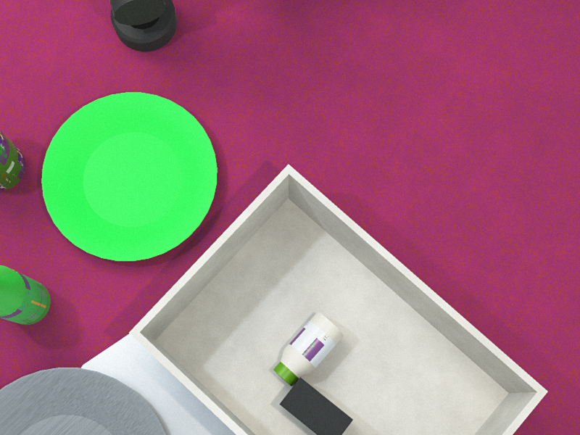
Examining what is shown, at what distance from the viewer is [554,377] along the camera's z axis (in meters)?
1.021

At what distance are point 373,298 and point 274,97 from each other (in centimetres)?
29.5

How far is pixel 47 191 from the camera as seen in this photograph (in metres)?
1.044

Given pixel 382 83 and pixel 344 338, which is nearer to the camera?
pixel 344 338

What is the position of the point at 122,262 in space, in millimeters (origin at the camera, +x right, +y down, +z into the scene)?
(-211, 56, 1048)

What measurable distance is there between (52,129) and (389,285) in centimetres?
48.2

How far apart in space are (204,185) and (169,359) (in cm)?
24.4

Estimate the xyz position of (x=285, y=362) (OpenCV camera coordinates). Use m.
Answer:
(-0.006, 0.173, 0.984)

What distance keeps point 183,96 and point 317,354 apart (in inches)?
15.11

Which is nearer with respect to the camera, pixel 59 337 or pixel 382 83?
pixel 59 337

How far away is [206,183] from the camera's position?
1.052 m

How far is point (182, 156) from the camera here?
3.519 ft

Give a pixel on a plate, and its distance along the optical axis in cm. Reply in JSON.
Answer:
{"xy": [129, 176], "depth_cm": 106.9}

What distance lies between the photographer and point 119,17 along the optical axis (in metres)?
1.012

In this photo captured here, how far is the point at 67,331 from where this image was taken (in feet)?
3.375

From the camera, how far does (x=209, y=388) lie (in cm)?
101.1

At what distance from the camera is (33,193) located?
3.501ft
